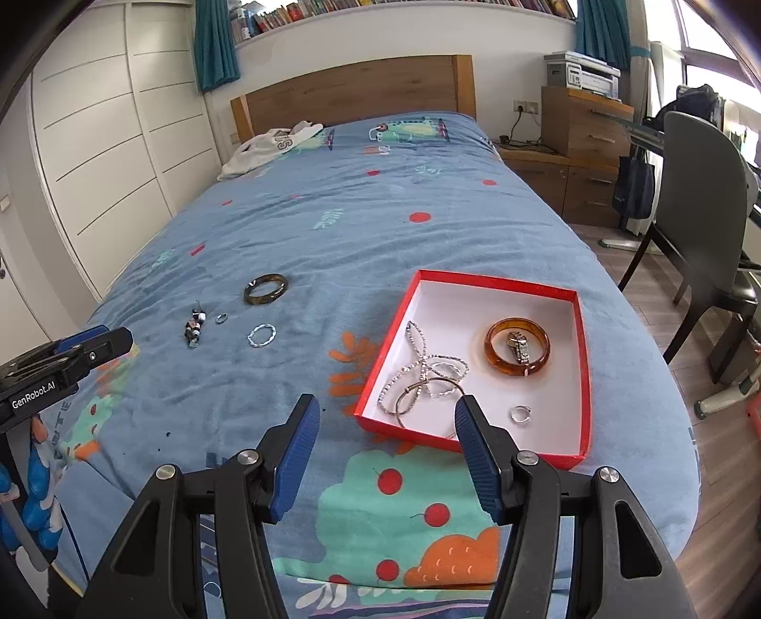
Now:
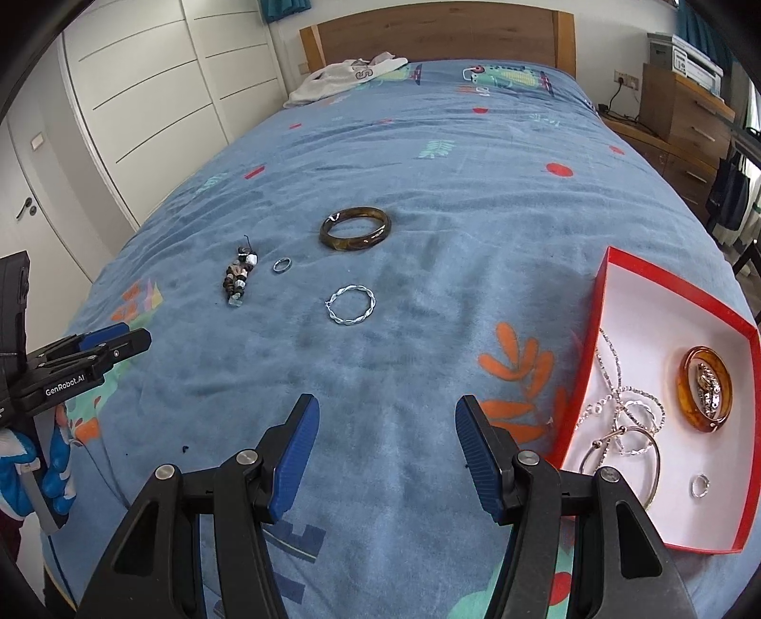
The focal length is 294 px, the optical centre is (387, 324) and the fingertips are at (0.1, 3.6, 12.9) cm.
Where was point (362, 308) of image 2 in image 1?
[268, 336]
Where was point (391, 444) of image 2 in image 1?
[282, 403]
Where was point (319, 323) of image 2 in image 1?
[244, 348]
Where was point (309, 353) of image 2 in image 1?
[239, 365]
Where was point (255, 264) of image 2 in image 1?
[204, 319]
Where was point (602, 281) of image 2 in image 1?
[410, 294]
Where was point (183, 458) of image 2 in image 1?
[167, 440]
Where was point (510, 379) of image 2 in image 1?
[348, 361]
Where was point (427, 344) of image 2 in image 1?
[300, 349]
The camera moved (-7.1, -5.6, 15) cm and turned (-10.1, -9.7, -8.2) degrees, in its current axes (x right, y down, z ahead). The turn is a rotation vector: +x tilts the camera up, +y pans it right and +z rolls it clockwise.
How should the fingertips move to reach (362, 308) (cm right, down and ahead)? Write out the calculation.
Same point in image 1: (268, 336)
Lens distortion: too large to triangulate
Depth by eye ≈ 23.5 cm
Right of the camera = (x − centre x) × depth ÷ focal length = (362 − 387) × 23.5 ÷ 294 = -2.0 cm
Down from the camera = (y − centre y) × depth ÷ focal length = (308 − 324) × 23.5 ÷ 294 = -1.3 cm
Offset = (right, down, depth) − fingertips = (-2.0, -1.3, 23.5) − (0.1, 3.6, 12.9) = (-2.1, -4.9, 10.6) cm
Between the fingers? no
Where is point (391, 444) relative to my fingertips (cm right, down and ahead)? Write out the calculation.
Same point in image 1: (282, 403)
Lens distortion: small
Corrected for the turn = (282, 403) rotated by (10.1, 9.7, 8.2) degrees = (332, 336)
Parallax in y = 336 − 444 = -108 px
Pixels from centre = 336 − 324 = 12 px
Depth = (focal length × move down − pixels from centre × move ahead) ÷ parallax = (294 × (-5.6) − 12 × 15) ÷ (-108) = (-1646.4 − 180) ÷ (-108) = -1826.4 ÷ (-108) = 16.9 cm
Right of the camera ≈ 0.3 cm
Down from the camera ≈ 7.3 cm
Offset = (right, down, depth) − fingertips = (0.3, 7.3, 16.9) − (0.1, 3.6, 12.9) = (0.2, 3.7, 4.0) cm
Between the fingers? no
